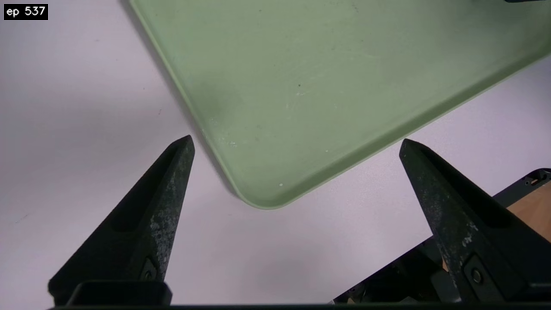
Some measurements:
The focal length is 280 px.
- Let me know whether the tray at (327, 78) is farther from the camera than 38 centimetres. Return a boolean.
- False
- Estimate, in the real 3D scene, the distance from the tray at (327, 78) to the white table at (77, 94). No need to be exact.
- I get 19 centimetres.
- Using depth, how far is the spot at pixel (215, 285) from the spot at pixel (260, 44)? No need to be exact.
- ~22 centimetres
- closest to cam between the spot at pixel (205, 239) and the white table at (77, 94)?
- Pretty sure it's the white table at (77, 94).
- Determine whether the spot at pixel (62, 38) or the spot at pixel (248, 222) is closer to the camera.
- The spot at pixel (62, 38) is nearer.
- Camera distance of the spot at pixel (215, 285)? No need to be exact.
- Somewhere near 26 centimetres.
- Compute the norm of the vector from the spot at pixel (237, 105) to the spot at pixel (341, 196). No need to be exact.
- Approximately 14 centimetres.
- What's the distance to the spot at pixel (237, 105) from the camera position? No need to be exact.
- 23 centimetres.
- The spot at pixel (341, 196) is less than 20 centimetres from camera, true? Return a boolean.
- False
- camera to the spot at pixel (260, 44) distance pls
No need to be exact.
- 22 centimetres, roughly.
